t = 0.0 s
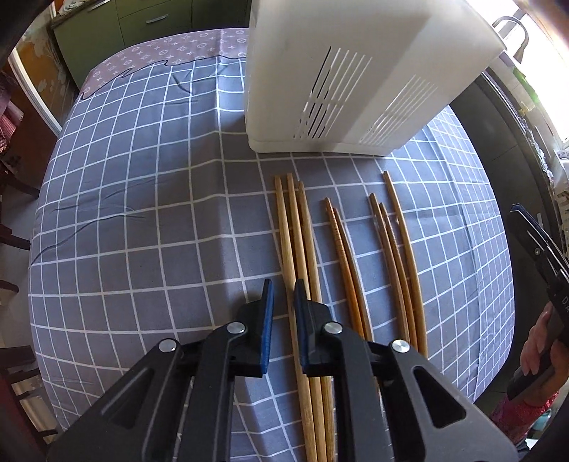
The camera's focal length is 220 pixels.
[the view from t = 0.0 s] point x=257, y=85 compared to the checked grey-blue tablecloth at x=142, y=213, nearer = Point x=257, y=85
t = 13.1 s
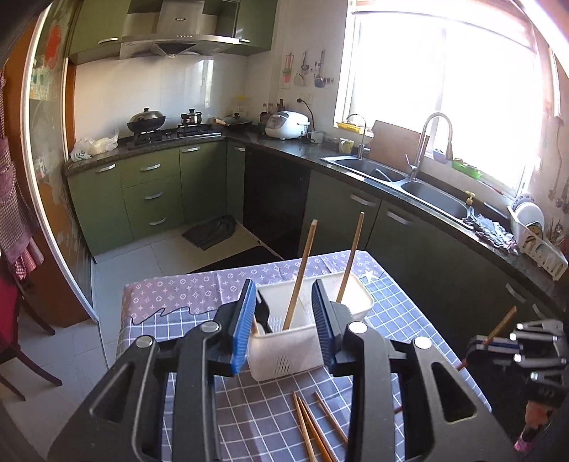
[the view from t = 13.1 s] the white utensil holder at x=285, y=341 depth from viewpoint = 198 millimetres
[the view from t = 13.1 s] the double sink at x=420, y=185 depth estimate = 1007 millimetres
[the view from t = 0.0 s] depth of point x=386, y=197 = 169 millimetres
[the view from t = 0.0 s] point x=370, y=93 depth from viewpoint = 100 millimetres
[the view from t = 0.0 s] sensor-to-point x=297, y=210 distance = 149 millimetres
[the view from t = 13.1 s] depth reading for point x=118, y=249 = 1391 millimetres
